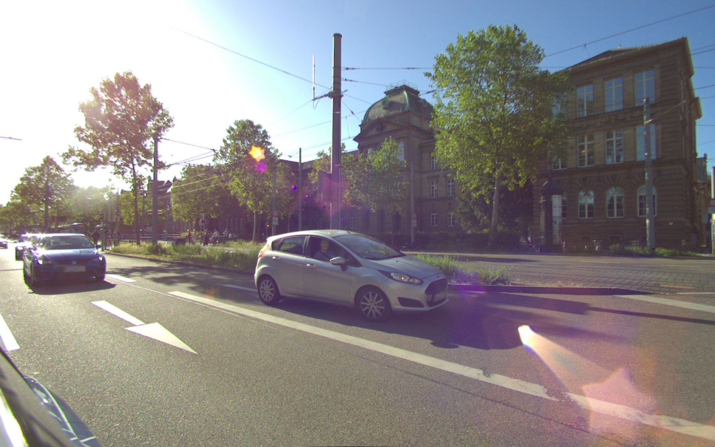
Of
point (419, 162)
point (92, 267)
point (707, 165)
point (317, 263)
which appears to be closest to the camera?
point (317, 263)

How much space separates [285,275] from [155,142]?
20.5 m

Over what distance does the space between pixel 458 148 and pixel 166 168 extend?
22.3 m

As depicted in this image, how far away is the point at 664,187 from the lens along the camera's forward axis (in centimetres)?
2989

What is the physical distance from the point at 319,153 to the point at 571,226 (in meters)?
26.5

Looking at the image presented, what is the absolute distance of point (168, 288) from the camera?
10073 mm

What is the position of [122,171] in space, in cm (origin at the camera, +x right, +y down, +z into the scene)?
(-1513, -327, 2448)

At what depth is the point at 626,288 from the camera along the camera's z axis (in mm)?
7762

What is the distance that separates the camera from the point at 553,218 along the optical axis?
84.9ft

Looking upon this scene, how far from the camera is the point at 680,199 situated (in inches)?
1150

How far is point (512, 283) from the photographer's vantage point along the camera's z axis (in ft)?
28.8

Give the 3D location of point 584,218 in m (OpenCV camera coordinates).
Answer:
(21.39, -0.39, 34.24)

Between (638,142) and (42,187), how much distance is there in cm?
7862

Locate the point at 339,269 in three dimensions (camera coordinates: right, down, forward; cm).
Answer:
(-22, 77, 623)

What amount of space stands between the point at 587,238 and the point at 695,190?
62.2 feet

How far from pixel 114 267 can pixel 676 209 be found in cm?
3859

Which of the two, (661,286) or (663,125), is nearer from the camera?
(661,286)

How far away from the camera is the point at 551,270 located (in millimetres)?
12281

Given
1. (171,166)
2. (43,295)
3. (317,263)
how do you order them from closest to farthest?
1. (317,263)
2. (43,295)
3. (171,166)

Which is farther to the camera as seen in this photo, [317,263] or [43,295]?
[43,295]

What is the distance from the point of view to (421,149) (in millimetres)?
63425

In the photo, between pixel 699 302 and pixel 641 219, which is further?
pixel 641 219

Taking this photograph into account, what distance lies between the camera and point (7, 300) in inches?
334
